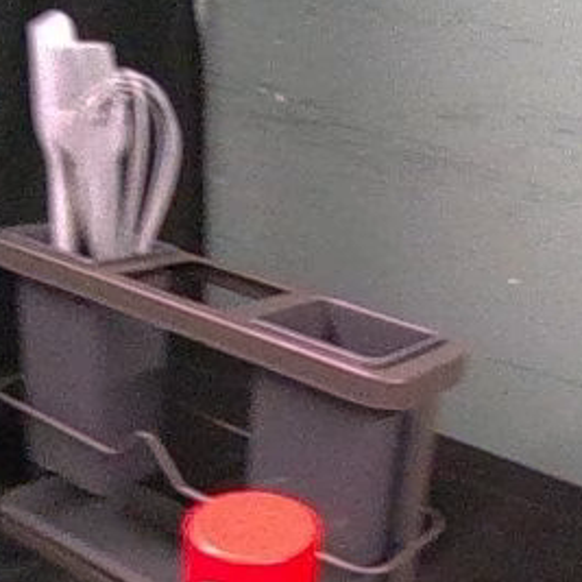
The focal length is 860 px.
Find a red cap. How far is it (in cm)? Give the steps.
Position in the image: (251, 543)
Edge pixels: (184, 568), (314, 568)
Span in pixels = 314 − 184 = 130 px
Physical span ≈ 2.7 cm
Depth = focal length × physical span ÷ span in pixels = 860 × 2.7 ÷ 130 = 17.9 cm
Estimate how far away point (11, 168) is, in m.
0.968
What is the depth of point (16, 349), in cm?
68.0
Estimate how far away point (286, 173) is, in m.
1.011
